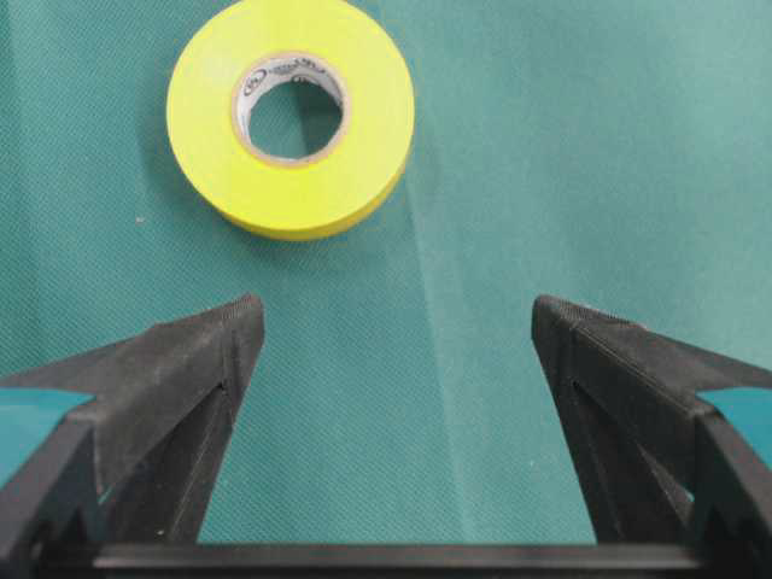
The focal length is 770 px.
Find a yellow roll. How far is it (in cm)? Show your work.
Position in the image: (258, 45)
Edge pixels: (167, 120), (413, 120)
Span in pixels = 413 - 167 = 246 px
Real span ≈ 7.3 cm
Distance from the camera = focal length * real span / span in pixels = 770 * 7.3 / 246 = 22.8 cm
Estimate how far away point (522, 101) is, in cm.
25.0
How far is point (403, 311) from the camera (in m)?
0.241
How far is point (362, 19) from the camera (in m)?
0.233
